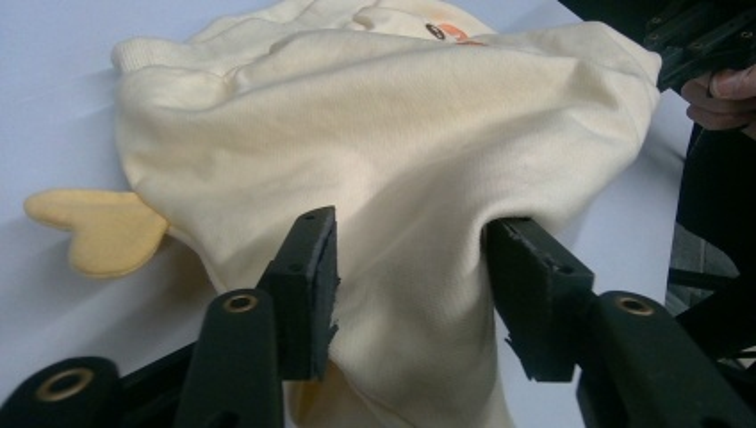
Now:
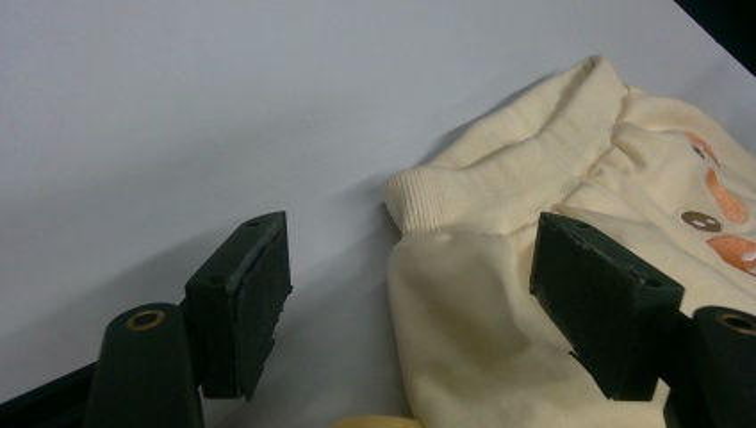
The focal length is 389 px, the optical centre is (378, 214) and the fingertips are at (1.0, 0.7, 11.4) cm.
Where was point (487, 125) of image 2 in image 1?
[233, 18]
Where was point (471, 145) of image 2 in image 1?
[213, 30]
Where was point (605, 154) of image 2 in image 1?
[344, 25]
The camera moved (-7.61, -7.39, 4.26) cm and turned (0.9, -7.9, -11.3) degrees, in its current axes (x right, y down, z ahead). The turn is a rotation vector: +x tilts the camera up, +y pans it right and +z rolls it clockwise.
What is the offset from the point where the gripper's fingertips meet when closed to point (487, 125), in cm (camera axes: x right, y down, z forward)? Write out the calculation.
Match in image 1: (233, 18)
Lens distortion: small
Corrected for the turn = (233, 18) rotated by (-0.9, 7.9, 11.3) degrees = (330, 14)
Parallax in x = 330 - 487 = -157 px
Pixels from centre = 330 - 378 = -48 px
Depth = (focal length · move right - pixels from centre · move ahead) / parallax = (389 · (-7.61) - (-48) · 4.26) / (-157) = (-2960.29 - (-204.48)) / (-157) = -2755.81 / (-157) = 17.6 cm
Right of the camera = (x - centre x) · depth / focal length = (487 - 378) · 17.6 / 389 = 4.9 cm
Down from the camera = (y - centre y) · depth / focal length = (125 - 214) · 17.6 / 389 = -4.0 cm
Offset = (right, down, depth) - fingertips = (4.9, -4.0, 17.6) - (1.0, 0.7, 11.4) = (3.9, -4.7, 6.2) cm
Between the fingers? no
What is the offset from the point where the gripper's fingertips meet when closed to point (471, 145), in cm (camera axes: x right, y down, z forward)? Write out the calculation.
Match in image 1: (213, 30)
Lens distortion: small
Corrected for the turn = (213, 30) rotated by (-0.9, 7.9, 11.3) degrees = (310, 22)
Parallax in x = 310 - 471 = -161 px
Pixels from centre = 310 - 378 = -68 px
Depth = (focal length · move right - pixels from centre · move ahead) / parallax = (389 · (-7.61) - (-68) · 4.26) / (-161) = (-2960.29 - (-289.68)) / (-161) = -2670.61 / (-161) = 16.6 cm
Right of the camera = (x - centre x) · depth / focal length = (471 - 378) · 16.6 / 389 = 4.0 cm
Down from the camera = (y - centre y) · depth / focal length = (145 - 214) · 16.6 / 389 = -2.9 cm
Offset = (right, down, depth) - fingertips = (4.0, -2.9, 16.6) - (1.0, 0.7, 11.4) = (3.0, -3.6, 5.2) cm
Between the fingers? no
